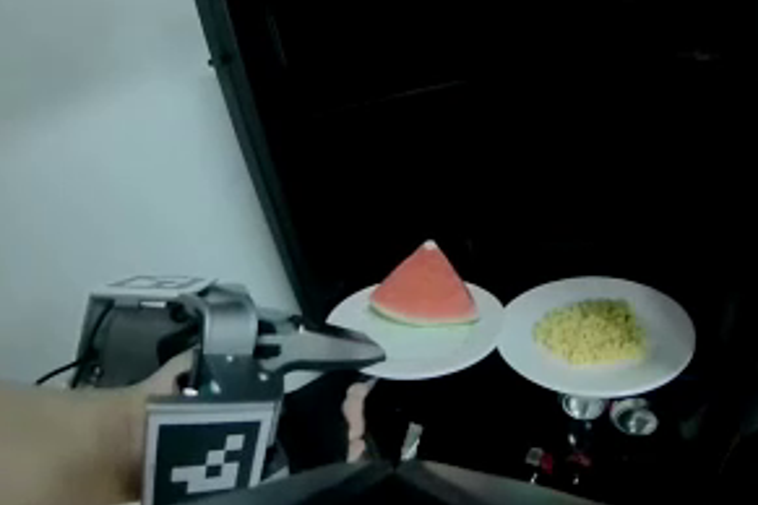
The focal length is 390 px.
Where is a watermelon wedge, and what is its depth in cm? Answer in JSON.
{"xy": [420, 292], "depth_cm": 32.2}
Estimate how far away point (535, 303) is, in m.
0.345
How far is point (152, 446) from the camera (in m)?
0.124
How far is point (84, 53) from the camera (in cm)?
26.5
